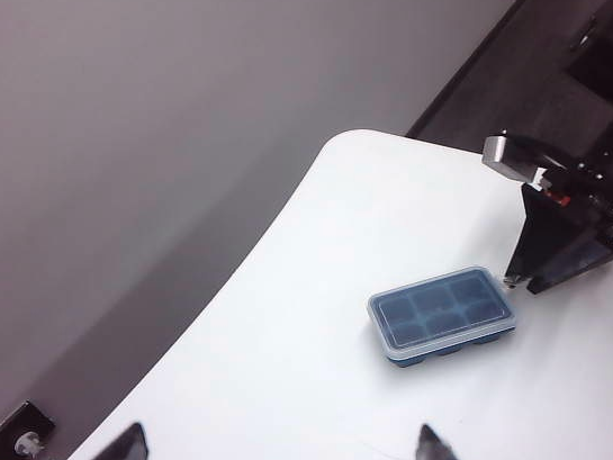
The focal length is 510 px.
how far apart the surface at (587,132) and the surface at (239,376)
(A) 76.1 cm (B) 165.1 cm (C) 358.2 cm
B

What is the depth value of the surface at (176,179)?
(A) 89.8 cm (B) 127.3 cm
A

Calculate the distance from the surface at (453,32) to the surface at (176,179).
(A) 129.3 cm (B) 243.6 cm
A

Find the distance between the surface at (371,109) and the camera.
(A) 300.9 cm (B) 144.0 cm
B

Judging from the image, how far is the surface at (371,109) from the surface at (2,238)?
(A) 101.7 cm (B) 206.7 cm (C) 420.4 cm (D) 854.8 cm
A

